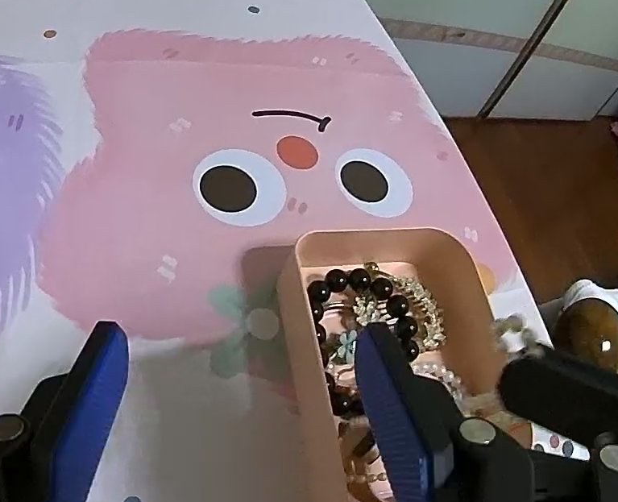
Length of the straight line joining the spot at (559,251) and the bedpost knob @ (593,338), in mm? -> 1031
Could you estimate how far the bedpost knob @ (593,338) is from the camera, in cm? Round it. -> 54
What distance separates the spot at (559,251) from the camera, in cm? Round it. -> 146
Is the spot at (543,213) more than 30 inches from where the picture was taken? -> yep
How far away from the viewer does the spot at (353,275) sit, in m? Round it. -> 0.32
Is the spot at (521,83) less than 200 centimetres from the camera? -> yep
